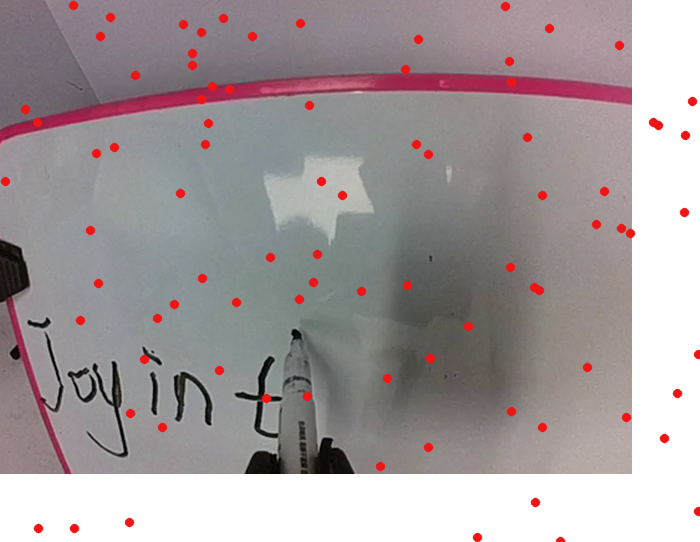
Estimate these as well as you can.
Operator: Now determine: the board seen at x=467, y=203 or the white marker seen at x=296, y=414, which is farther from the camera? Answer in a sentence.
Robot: The board, it's more distant.
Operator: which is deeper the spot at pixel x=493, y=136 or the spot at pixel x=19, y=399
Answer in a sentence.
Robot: The spot at pixel x=19, y=399 sits farther back.
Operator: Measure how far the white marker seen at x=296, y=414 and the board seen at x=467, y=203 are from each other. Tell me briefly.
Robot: roughly 8.7 cm
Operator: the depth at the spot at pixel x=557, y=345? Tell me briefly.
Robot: About 14.5 cm.
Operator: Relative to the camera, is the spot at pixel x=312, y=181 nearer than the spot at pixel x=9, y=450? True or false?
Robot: True.
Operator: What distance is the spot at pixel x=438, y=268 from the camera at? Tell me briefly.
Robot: 14.5 cm.
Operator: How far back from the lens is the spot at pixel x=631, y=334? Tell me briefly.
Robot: 13.9 cm or so.
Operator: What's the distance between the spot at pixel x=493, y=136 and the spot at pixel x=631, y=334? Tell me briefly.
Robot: Straight line: 10.0 cm.
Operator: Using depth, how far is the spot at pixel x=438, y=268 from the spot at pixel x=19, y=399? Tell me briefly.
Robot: Around 46.7 cm, point to point.
